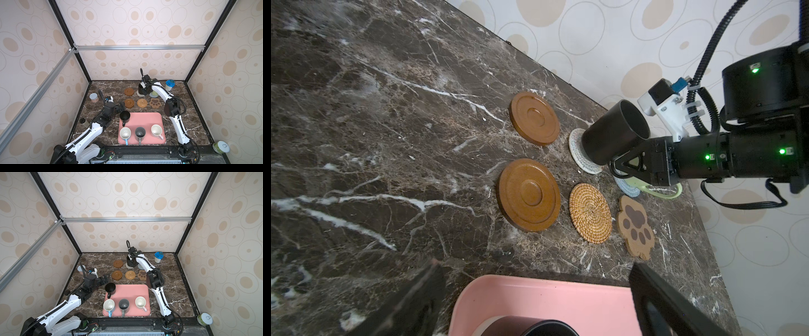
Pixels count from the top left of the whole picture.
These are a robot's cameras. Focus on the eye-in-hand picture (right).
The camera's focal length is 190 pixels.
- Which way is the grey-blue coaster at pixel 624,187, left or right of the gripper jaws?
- I'm going with right.
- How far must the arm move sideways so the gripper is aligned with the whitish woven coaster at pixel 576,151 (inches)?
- Looks like 3.4 in to the right.
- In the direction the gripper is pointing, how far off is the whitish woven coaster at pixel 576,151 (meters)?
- Looks like 0.303 m.
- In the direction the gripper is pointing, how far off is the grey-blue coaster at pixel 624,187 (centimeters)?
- Roughly 31.5 cm.
